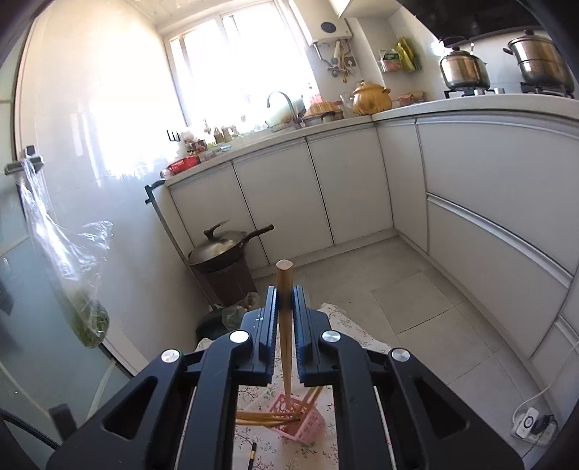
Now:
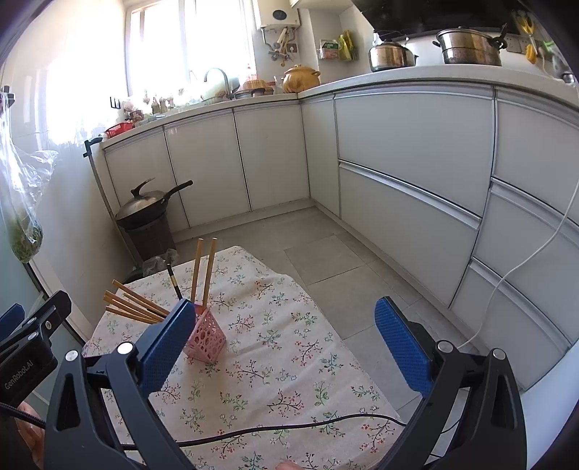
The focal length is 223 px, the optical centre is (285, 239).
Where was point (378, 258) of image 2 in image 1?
[466, 299]
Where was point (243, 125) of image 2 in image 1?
[319, 155]
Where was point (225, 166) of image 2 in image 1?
[304, 201]
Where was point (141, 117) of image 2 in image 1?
[205, 148]
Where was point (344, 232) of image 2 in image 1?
[431, 267]
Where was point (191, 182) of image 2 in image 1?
[272, 226]
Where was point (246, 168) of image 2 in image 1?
[327, 201]
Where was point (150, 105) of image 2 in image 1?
[212, 134]
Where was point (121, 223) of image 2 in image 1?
[195, 267]
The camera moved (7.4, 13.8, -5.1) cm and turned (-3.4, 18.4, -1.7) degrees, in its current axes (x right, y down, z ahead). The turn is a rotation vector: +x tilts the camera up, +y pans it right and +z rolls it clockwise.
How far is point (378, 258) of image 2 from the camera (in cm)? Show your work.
Match in image 1: (466, 299)
Lens distortion: too large to triangulate
Depth by eye ≈ 96.3 cm
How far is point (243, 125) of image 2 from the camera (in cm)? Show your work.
Match in image 1: (319, 155)
Lens distortion: too large to triangulate
Depth by eye ≈ 112.6 cm
